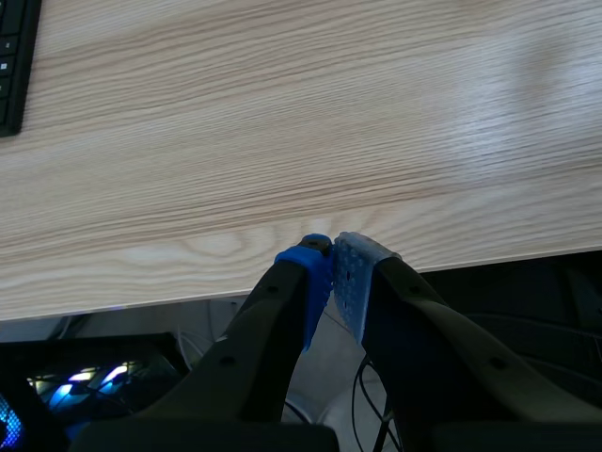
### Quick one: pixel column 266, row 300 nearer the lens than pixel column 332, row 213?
yes

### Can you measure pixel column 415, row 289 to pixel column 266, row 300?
1.4 inches

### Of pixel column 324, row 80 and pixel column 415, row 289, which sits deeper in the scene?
pixel column 324, row 80

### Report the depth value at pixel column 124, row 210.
9.3 inches

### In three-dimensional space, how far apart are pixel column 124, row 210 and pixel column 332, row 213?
5.3 inches

